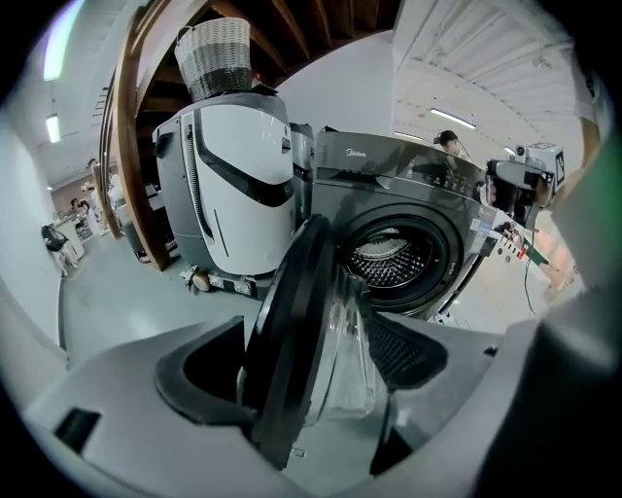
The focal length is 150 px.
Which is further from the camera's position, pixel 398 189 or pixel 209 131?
pixel 209 131

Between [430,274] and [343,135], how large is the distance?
538 mm

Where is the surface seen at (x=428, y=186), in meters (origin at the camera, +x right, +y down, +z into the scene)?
(0.304, -0.154, 0.293)

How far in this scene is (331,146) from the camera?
322 millimetres

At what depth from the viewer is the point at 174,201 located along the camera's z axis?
0.568 meters

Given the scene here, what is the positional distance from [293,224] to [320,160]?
0.527m

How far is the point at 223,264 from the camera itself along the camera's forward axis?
0.713m

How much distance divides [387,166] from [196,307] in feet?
3.955

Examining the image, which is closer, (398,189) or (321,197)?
(398,189)

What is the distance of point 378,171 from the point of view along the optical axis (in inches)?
12.45

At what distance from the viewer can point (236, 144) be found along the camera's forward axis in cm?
46.0

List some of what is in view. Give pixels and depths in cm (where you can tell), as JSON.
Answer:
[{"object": "washer", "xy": [428, 186], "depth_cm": 29.3}, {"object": "perforated drum", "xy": [389, 262]}]

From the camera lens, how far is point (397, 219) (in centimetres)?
36.3

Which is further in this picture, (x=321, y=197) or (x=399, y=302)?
(x=399, y=302)

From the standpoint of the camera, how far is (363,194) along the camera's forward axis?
1.173ft

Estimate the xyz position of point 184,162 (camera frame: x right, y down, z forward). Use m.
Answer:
(-0.525, -0.359, 0.461)

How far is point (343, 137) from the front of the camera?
30.3 cm

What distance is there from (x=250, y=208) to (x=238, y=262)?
28.9cm
